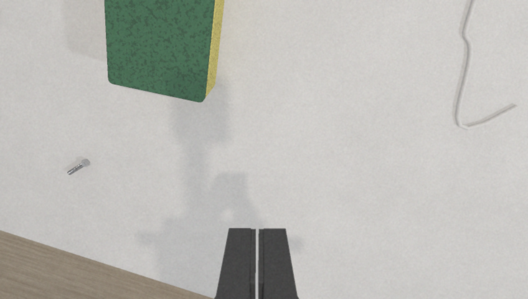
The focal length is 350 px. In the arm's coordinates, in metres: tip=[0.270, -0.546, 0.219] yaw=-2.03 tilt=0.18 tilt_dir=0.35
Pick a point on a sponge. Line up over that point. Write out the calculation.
Sponge: pixel (164, 45)
Where the gripper would land: (285, 99)
Gap right in the image ≈ -0.075 m
Gap up in the image ≈ 0.043 m
Image right, in the arm's axes = (cos(yaw), sin(yaw)) = (cos(-2.03), sin(-2.03)) = (-0.443, -0.896)
Image up, in the arm's axes = (-sin(yaw), cos(yaw)) = (0.896, -0.443)
Move = gap right × image right + gap up × image up = -0.075 × (-0.443, -0.896) + 0.043 × (0.896, -0.443) = (0.072, 0.048) m
New position = tip + move = (0.270, -0.546) + (0.072, 0.048) = (0.342, -0.498) m
Length of the move = √(0.072² + 0.048²) = 0.087 m
Lined up already (within 0.02 m)? 0.087 ≥ 0.02, so no
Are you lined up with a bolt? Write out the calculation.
Bolt: pixel (80, 166)
Where the gripper would land: (285, 99)
Gap right in the image ≈ -0.177 m
Gap up in the image ≈ -0.072 m
Image right, in the arm's axes = (cos(yaw), sin(yaw)) = (cos(-2.03), sin(-2.03)) = (-0.443, -0.896)
Image up, in the arm's axes = (-sin(yaw), cos(yaw)) = (0.896, -0.443)
Move = gap right × image right + gap up × image up = -0.177 × (-0.443, -0.896) + (-0.072) × (0.896, -0.443) = (0.014, 0.190) m
New position = tip + move = (0.270, -0.546) + (0.014, 0.190) = (0.284, -0.356) m
Length of the move = √(0.014² + 0.190²) = 0.191 m
Lined up (within 0.02 m)? 0.191 ≥ 0.02, so no
